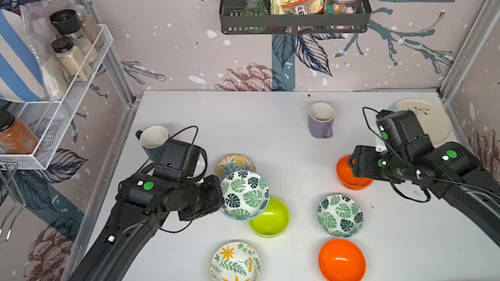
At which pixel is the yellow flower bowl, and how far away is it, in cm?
(235, 267), 82.9 cm
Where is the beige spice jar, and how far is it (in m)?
(70, 55), 0.769 m
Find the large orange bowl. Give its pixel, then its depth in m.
(342, 262), 0.825 m
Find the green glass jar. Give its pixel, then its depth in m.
(255, 7), 0.950 m
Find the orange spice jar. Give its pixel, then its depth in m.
(12, 135), 0.623 m
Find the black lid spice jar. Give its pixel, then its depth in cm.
(83, 30), 84.7 cm
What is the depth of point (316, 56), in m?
1.196
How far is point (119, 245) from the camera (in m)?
0.457
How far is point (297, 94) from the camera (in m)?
1.267
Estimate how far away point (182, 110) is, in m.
1.196
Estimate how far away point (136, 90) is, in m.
1.255
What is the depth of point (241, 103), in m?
1.243
